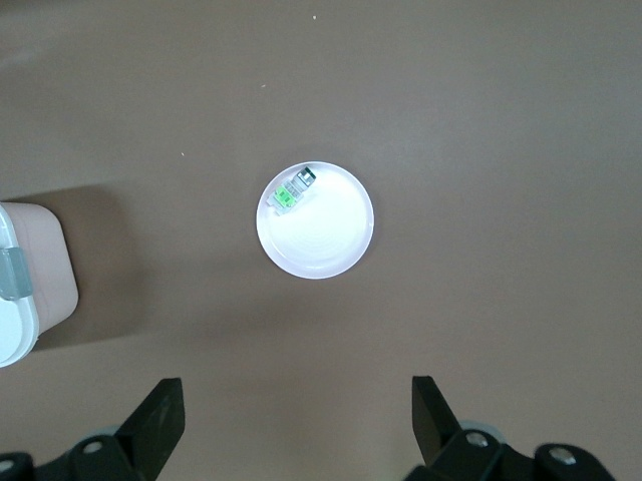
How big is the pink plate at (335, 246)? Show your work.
Physical size: about 18.6 cm
Edges: (315, 161), (315, 279)
Size in the image = 279 - 161 = 118 px
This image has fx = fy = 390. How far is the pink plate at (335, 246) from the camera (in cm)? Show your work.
Depth = focal length * physical size / size in the image = 390 * 18.6 / 118 = 61.5 cm
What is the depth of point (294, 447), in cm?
67.6
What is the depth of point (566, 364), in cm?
64.9
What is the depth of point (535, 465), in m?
0.098
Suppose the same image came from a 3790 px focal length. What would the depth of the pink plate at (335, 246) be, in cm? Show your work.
Depth = focal length * physical size / size in the image = 3790 * 18.6 / 118 = 597.4 cm
